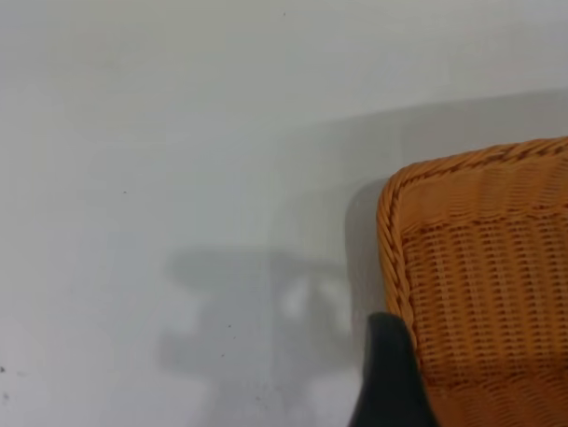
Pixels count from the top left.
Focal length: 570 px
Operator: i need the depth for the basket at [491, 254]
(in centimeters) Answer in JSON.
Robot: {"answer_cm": 41.4}
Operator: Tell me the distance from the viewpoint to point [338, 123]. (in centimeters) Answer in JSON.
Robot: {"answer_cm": 45.9}
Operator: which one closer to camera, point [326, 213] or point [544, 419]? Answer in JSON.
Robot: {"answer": "point [544, 419]"}
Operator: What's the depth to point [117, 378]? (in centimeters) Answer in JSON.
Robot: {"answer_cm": 41.2}
